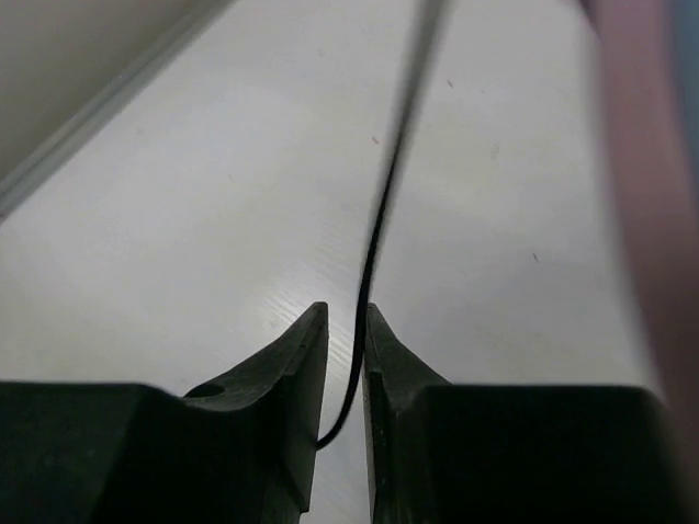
- From the camera, how far is the surface at <181, 66>? Use cm. Tell me briefly.
- From where the picture was taken, the surface at <181, 66> is about 47.3 centimetres away.
- From the camera's point of view, is the surface at <508, 248> more than 10 centimetres away? (Y/N)
- Y
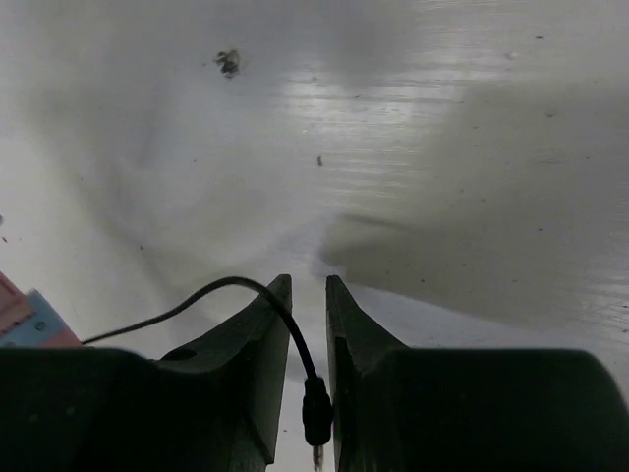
- From the camera, how far is the surface at <28, 69>? Use cm. Tell me briefly.
- From where the picture was taken, the surface at <28, 69> is about 20.1 centimetres away.
- From the camera's point of view, is the surface at <136, 302> more than 20 centimetres away? (Y/N)
- Y
